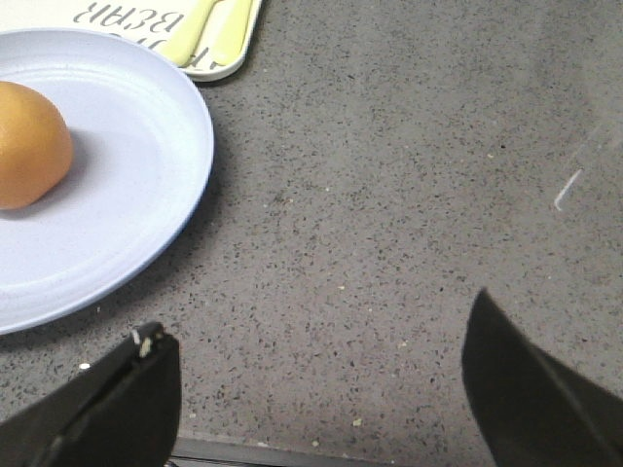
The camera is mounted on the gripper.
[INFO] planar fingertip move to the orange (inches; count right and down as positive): -6, -1
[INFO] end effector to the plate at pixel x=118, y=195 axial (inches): 7
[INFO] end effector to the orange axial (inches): 6
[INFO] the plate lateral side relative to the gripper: left
